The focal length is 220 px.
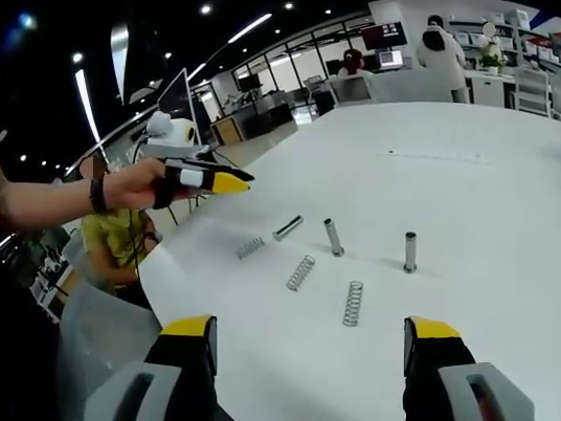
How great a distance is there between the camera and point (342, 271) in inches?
10.60

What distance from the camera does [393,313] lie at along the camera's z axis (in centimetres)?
19.4

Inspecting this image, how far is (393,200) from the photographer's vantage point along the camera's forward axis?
34.0 centimetres

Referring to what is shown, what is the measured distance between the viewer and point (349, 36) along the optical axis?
443.9 centimetres

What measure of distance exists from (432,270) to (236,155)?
4.341 metres

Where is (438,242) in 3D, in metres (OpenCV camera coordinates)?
(0.205, 0.040, 0.236)

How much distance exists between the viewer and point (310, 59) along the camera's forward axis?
4914 mm

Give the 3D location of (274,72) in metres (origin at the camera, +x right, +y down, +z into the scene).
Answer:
(-0.260, -3.752, 5.224)

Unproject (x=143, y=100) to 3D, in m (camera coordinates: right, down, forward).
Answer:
(-3.847, -3.064, 4.722)

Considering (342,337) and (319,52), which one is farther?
(319,52)

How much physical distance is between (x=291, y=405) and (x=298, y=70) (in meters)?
6.338

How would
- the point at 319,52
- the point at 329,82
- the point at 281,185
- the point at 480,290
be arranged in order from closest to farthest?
the point at 480,290 → the point at 281,185 → the point at 329,82 → the point at 319,52

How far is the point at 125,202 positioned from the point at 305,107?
5.509m

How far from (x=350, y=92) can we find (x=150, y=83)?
4.999 meters

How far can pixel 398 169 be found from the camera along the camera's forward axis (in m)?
0.411

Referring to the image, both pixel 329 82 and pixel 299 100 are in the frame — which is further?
pixel 299 100

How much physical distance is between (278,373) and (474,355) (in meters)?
0.203

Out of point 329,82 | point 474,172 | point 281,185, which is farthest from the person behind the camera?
point 329,82

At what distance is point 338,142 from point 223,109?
5.637 metres

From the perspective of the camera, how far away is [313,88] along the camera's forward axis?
15.887 ft

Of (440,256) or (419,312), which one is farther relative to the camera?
(440,256)

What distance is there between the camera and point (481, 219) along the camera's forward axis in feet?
0.732

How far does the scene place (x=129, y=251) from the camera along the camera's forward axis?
37.06 inches
